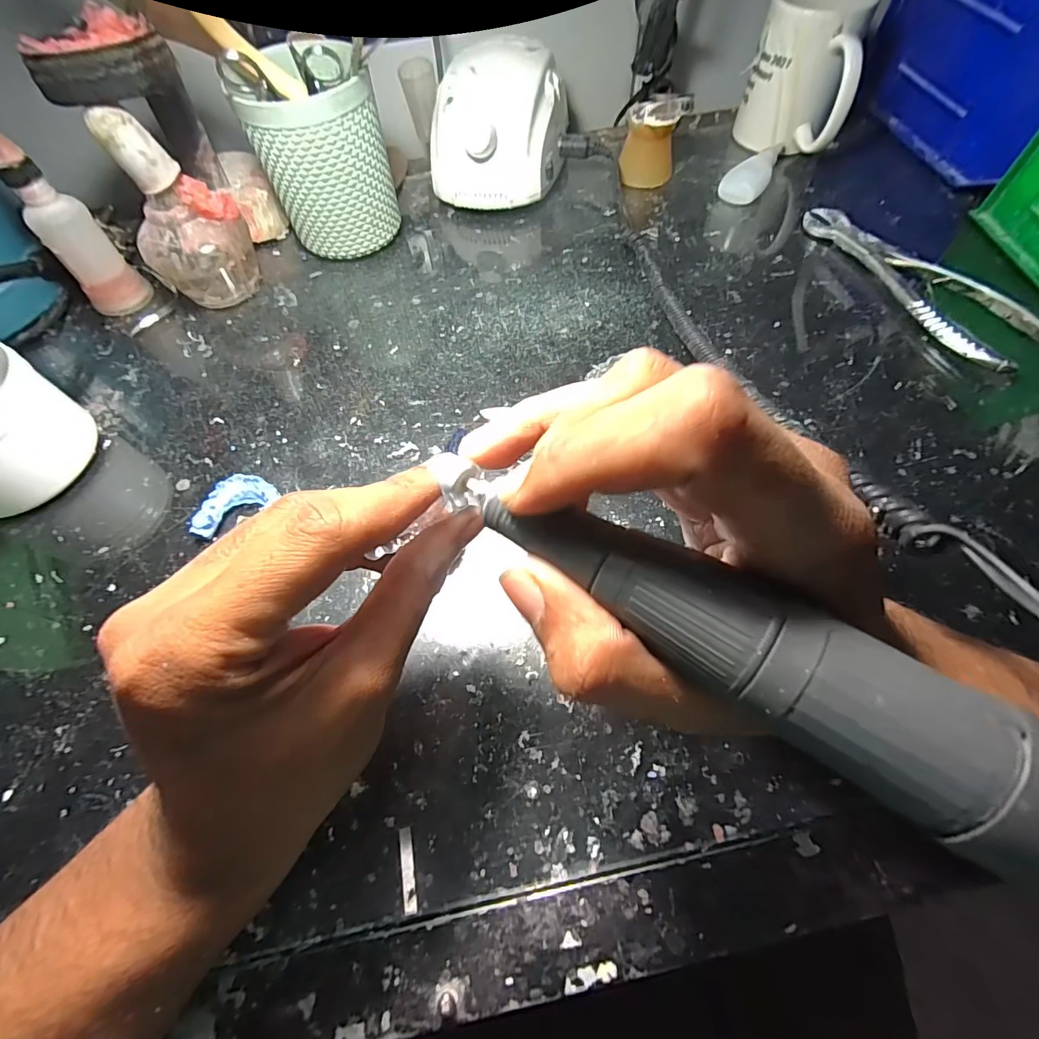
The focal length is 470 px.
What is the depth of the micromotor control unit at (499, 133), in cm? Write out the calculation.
Opposite edges: (499, 35), (499, 210)
Physical span ≈ 15.3 cm
Apparent span = 210 - 35 = 175 px
Distance from the camera = focal length × physical span / apparent span = 470 × 15.3 / 175 = 41.1 cm
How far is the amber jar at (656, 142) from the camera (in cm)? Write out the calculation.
Opposite edges: (665, 94), (635, 189)
Physical span ≈ 8.7 cm
Apparent span = √((665 - 635)² + (189 - 94)²) = 100 px
Distance from the camera = focal length × physical span / apparent span = 470 × 8.7 / 100 = 40.9 cm
